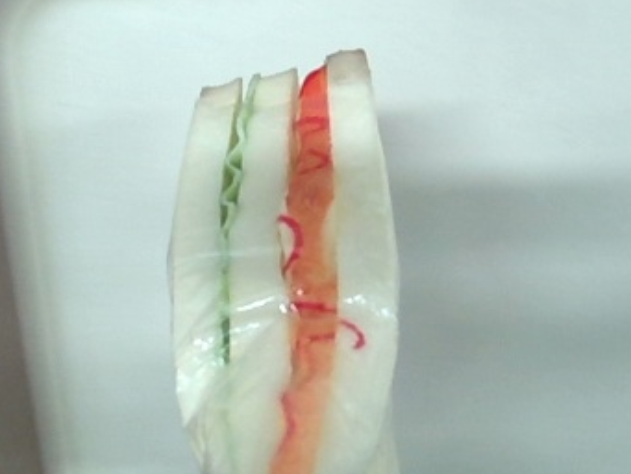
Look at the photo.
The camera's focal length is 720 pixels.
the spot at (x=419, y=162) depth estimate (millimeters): 296
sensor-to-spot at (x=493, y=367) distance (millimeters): 315
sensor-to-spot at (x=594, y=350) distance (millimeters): 311
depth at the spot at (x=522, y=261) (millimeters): 303
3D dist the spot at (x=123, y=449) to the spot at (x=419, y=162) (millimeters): 188
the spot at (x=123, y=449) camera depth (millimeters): 333
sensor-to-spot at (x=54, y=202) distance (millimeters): 307
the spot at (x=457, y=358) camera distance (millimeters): 315
